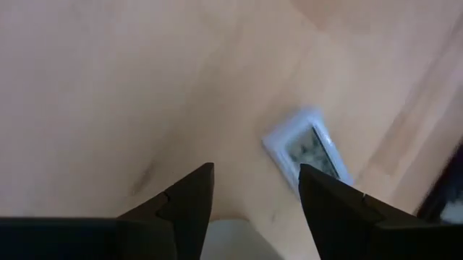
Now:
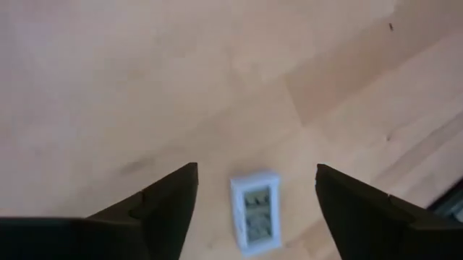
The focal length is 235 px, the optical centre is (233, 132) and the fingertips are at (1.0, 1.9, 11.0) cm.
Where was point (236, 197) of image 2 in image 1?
[278, 155]
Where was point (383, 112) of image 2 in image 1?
out of view
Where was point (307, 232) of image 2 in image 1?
[377, 153]
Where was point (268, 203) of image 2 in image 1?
[319, 143]
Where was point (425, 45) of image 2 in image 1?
out of view
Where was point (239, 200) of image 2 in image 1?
[283, 157]
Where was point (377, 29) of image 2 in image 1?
out of view
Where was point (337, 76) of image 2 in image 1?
out of view
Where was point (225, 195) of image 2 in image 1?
[266, 156]
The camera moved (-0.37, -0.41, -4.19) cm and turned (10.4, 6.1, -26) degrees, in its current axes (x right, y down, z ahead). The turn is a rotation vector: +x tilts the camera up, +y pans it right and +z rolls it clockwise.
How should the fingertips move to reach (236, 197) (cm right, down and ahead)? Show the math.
Match in image 1: (278, 155)
Lens distortion: small
Without the rotation = (278, 155) rotated by (-10.4, -6.1, 26) degrees = (230, 210)
Parallax in y = 210 − 197 = 13 px
Pixels from centre = 210 − 132 = 78 px
Depth = (focal length × move down − pixels from centre × move ahead) / parallax = (235 × (-0.41) − 78 × (-4.19)) / 13 = (-96.35 − (-326.82)) / 13 = 230.47 / 13 = 17.7 cm
Right of the camera = (x − centre x) × depth / focal length = (236 − 233) × 17.7 / 235 = 0.2 cm
Down from the camera = (y − centre y) × depth / focal length = (197 − 132) × 17.7 / 235 = 4.9 cm
From the fingertips = (right, down, depth) − fingertips = (0.2, 4.9, 17.7) − (1.0, 1.9, 11.0) = (-0.8, 3.0, 6.7) cm
Would the fingertips close on that exact spot? no
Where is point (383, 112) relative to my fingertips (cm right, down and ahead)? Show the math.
Match in image 1: out of view, so can't triangulate
Depth by eye ≈ 22.8 cm
Right of the camera ≈ 14.7 cm
Down from the camera ≈ -2.0 cm
From the fingertips = (right, down, depth) − fingertips = (14.7, -2.0, 22.8) − (1.0, 1.9, 11.0) = (13.7, -3.9, 11.8) cm
Would the fingertips close on that exact spot? no
